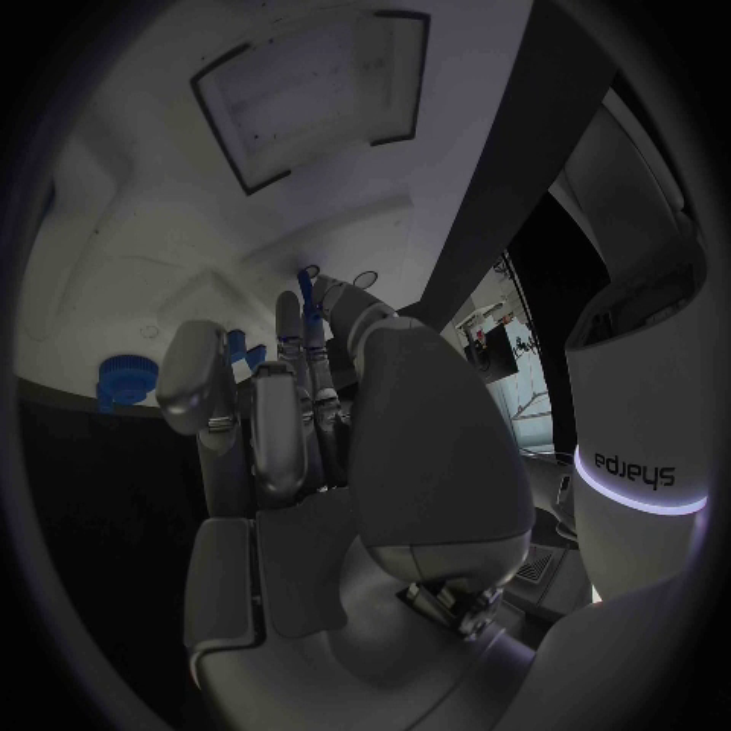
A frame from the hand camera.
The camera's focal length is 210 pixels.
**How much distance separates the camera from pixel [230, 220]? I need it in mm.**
79 mm

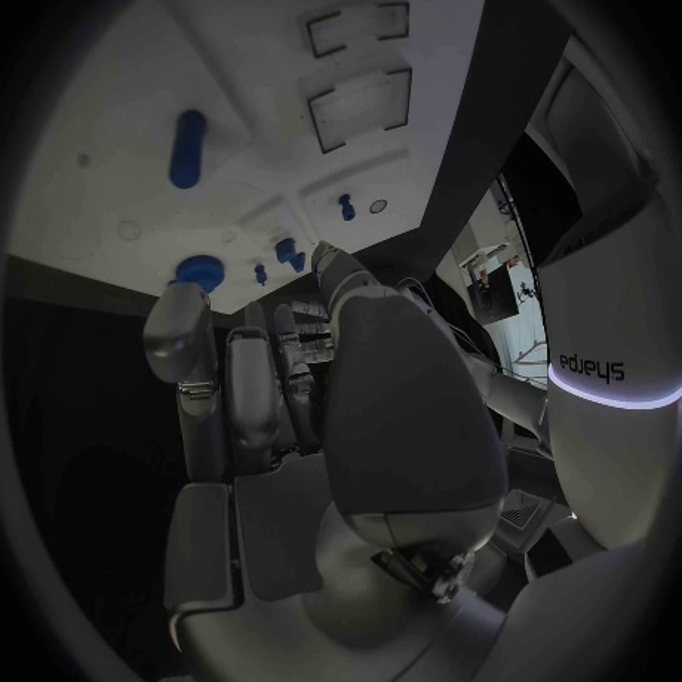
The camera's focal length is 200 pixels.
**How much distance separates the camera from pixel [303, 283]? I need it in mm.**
368 mm

